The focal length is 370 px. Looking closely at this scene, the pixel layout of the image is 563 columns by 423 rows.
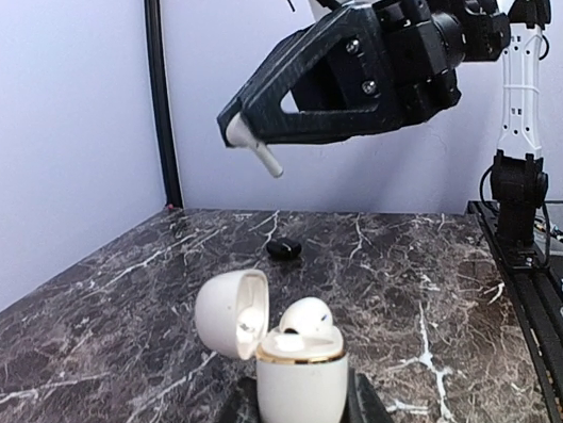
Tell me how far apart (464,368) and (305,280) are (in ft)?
0.82

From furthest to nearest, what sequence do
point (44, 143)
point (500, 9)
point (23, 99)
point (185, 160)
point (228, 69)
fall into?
point (185, 160), point (228, 69), point (44, 143), point (23, 99), point (500, 9)

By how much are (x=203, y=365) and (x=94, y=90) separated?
0.61 m

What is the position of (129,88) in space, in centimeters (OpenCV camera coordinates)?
(-35.7, -28.2, 77.0)

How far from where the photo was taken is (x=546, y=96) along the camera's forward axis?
0.59 meters

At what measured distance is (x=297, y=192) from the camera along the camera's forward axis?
0.84 m

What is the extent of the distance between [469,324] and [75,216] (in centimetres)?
68.7

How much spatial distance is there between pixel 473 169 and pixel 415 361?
1.687 feet

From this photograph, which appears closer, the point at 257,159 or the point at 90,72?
the point at 90,72

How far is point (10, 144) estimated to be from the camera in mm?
493

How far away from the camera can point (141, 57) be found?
2.609 ft

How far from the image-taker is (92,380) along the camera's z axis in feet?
1.06

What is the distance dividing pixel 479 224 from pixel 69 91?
2.687 ft

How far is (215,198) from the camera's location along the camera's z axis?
925 millimetres

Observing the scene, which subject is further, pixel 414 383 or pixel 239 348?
pixel 414 383

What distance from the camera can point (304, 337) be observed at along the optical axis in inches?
3.23

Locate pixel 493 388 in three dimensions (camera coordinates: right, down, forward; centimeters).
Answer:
(18.9, 16.2, 26.5)

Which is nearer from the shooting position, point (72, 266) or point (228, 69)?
point (72, 266)

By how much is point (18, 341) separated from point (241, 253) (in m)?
0.38

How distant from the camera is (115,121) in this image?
0.74m

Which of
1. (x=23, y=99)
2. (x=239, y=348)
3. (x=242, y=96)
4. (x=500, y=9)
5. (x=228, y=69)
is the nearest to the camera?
(x=239, y=348)

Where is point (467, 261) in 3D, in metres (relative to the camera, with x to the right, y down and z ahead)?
(0.274, 0.076, 0.489)

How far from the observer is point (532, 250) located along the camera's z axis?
0.45 m
